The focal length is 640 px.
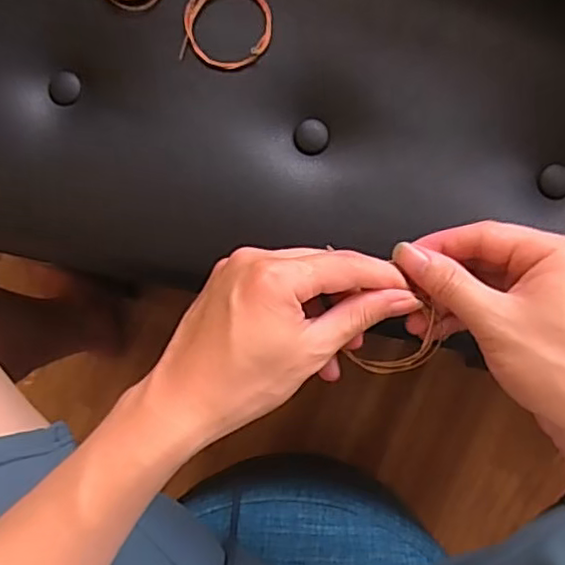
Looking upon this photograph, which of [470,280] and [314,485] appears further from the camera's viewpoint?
[314,485]

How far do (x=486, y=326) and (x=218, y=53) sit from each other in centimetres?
23.0

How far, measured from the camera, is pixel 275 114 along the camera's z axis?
0.41 metres

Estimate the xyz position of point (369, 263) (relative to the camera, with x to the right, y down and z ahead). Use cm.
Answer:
(4.5, -0.9, 33.2)

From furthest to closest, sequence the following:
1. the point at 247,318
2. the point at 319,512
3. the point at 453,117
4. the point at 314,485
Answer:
the point at 314,485
the point at 319,512
the point at 453,117
the point at 247,318

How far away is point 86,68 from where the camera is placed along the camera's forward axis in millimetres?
419

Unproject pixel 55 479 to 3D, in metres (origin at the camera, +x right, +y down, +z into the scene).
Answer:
(-0.118, 0.102, 0.322)

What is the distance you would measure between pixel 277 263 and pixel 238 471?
21.28 inches

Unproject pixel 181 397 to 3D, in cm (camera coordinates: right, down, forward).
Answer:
(-4.9, 5.6, 30.7)

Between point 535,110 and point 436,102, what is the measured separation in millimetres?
68

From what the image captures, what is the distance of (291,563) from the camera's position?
19.20 inches

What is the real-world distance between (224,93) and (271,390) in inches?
7.66

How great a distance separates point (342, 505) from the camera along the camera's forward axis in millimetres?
513

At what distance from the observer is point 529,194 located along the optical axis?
40.2cm

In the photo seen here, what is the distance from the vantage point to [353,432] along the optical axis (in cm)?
90.9

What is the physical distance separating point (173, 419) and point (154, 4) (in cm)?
26.1

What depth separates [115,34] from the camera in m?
0.41

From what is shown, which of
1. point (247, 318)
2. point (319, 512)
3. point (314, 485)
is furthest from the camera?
point (314, 485)

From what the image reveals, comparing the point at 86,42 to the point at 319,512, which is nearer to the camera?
the point at 86,42

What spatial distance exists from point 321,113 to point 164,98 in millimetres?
98

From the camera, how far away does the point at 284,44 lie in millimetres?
406

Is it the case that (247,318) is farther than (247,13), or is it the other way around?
(247,13)

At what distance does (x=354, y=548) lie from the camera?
1.604 feet
